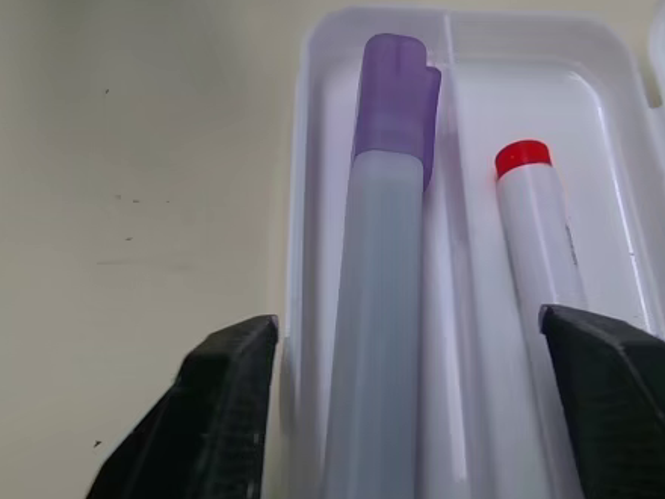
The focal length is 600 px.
Input: I need to know: is the red marker @ (544, 254) nearer the camera than the spot at (284, 2) is?
Output: Yes.
Input: How far would I have to move to get from the spot at (646, 144) to the red marker @ (544, 254) in a straight line? Tell me briefly.
Output: About 0.047 metres.
Input: In this image, is the spot at (531, 223) over 0.2 metres away from the camera?
Output: No.
Input: Need the camera-distance difference: the spot at (646, 144) minus the spot at (479, 398). Tell me briefly.
Output: Something like 0.027 metres.
